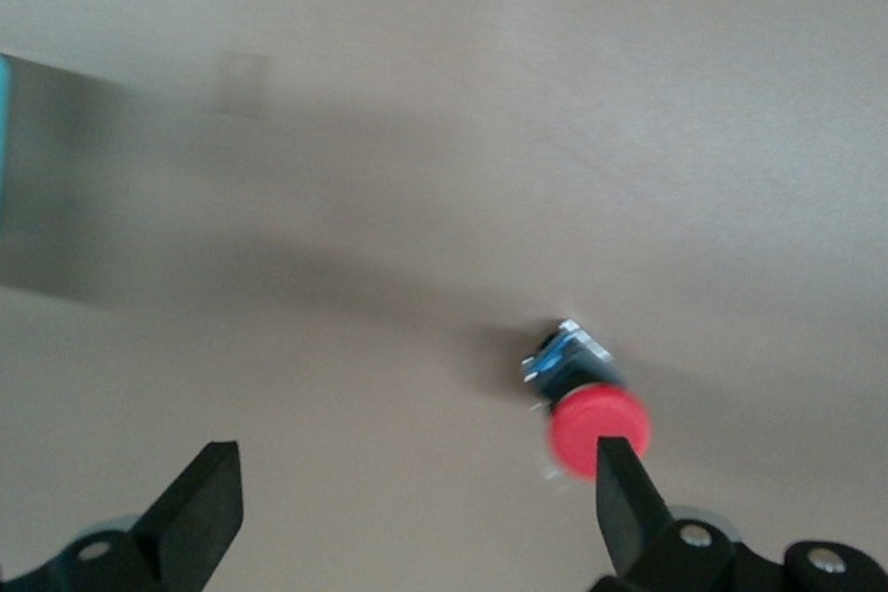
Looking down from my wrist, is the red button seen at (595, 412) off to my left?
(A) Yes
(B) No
B
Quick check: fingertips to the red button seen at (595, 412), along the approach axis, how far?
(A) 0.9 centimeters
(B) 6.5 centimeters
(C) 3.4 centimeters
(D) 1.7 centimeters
B
